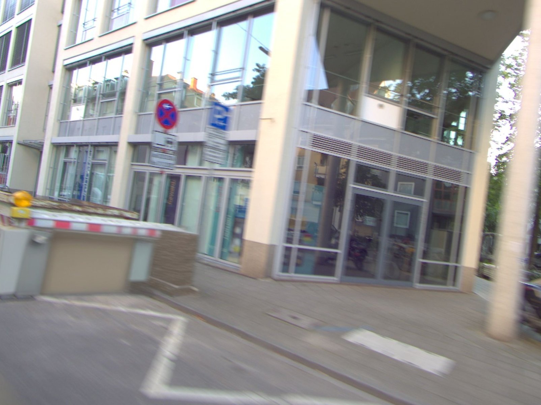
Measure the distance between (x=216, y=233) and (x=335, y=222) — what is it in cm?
591

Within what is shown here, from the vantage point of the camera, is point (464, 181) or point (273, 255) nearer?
point (273, 255)

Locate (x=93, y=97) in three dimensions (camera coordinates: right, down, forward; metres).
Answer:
(-7.77, -4.47, 15.25)

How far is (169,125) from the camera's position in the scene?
22.5 feet

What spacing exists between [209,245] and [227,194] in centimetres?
152

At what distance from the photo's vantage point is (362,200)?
2069 centimetres

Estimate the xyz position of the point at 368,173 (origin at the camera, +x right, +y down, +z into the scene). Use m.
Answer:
(3.14, -0.90, 10.59)

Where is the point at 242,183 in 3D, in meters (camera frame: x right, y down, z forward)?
(-0.73, -0.47, 8.68)

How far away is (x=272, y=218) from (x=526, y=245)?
4.72 meters

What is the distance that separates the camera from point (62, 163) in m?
14.7

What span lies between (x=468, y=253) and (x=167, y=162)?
863 cm

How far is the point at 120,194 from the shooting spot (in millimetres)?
11466

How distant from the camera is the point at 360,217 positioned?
20.6 meters

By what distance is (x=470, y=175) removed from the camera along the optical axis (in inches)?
374

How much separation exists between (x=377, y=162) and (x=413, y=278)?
10.6 feet

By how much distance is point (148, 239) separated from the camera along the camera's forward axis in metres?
5.37

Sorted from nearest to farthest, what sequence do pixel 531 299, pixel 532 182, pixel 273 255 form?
pixel 532 182, pixel 531 299, pixel 273 255

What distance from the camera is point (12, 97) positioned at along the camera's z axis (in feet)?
64.8

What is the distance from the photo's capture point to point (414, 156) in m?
8.83

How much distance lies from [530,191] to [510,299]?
1731 mm

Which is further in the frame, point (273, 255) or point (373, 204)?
point (373, 204)

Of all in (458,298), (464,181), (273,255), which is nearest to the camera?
(273,255)

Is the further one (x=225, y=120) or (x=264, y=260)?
(x=264, y=260)
